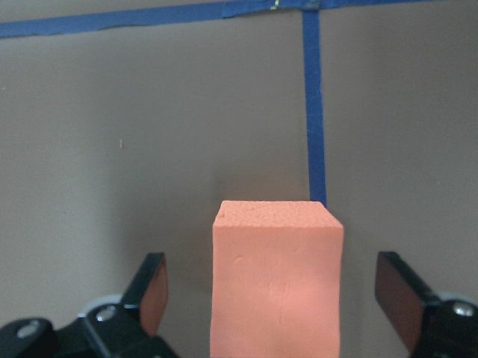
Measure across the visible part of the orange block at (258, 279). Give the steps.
Physical size ≈ 5.5 cm
Edge pixels: (214, 278), (339, 281)
Apparent size = √((339 − 214)² + (281 − 278)²) = 125 px
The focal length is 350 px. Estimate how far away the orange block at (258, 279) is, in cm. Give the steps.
Distance = focal length × physical size ÷ apparent size = 350 × 5.5 ÷ 125 = 15.4 cm
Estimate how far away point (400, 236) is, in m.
0.212
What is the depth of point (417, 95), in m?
0.202
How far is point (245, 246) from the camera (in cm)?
15.1
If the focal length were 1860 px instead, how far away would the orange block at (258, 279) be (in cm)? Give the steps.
Distance = focal length × physical size ÷ apparent size = 1860 × 5.5 ÷ 125 = 81.8 cm
